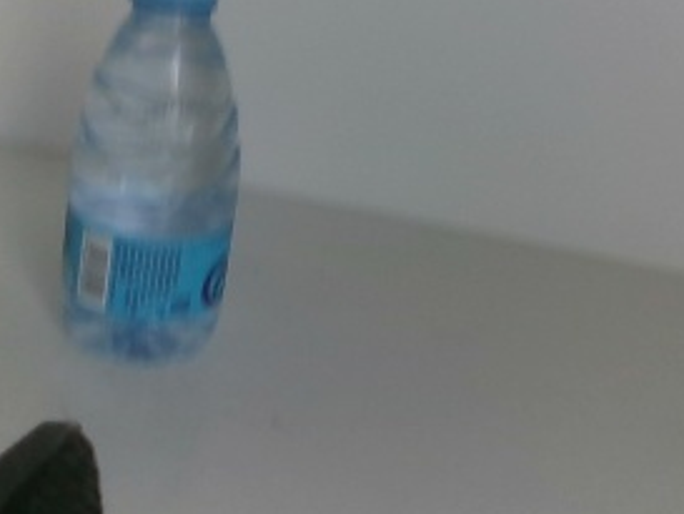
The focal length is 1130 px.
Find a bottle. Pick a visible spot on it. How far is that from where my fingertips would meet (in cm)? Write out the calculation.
Where the fingertips would meet: at (431, 506), depth ≈ 11.9 cm
Bottle: at (154, 196), depth ≈ 43.5 cm
Forward = object depth - fingertip depth = 43.5 - 11.9 = 31.6 cm
Right of the fingertips ≈ -8.7 cm
Down from the fingertips ≈ -3.4 cm
Total distance = √(forward² + right² + down²) = √(31.6² + (-8.7)² + (-3.4)²) = 33.0 cm
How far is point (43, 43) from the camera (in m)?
0.611
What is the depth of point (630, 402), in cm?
52.4
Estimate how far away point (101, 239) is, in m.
0.440
